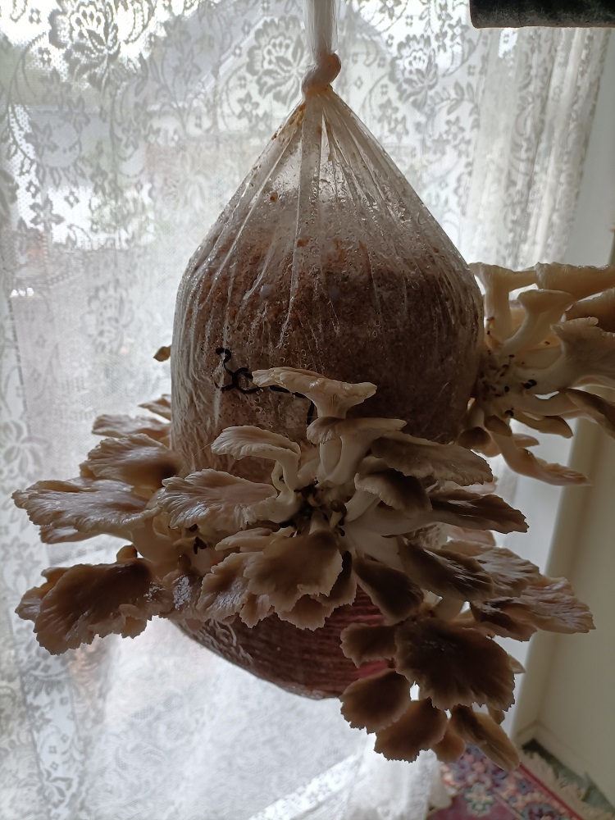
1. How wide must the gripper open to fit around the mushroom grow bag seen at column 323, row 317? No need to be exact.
19 cm
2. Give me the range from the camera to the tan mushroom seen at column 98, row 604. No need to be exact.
57 cm
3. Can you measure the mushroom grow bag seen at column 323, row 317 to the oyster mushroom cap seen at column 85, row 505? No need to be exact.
19 cm
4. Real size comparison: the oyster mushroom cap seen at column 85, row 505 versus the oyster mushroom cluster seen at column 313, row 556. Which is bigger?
The oyster mushroom cluster
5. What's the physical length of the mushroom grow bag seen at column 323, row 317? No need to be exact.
38 cm
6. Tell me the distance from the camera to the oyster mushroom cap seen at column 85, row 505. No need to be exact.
58 cm
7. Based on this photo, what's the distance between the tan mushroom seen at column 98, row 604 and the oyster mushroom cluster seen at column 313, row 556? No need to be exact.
14 cm
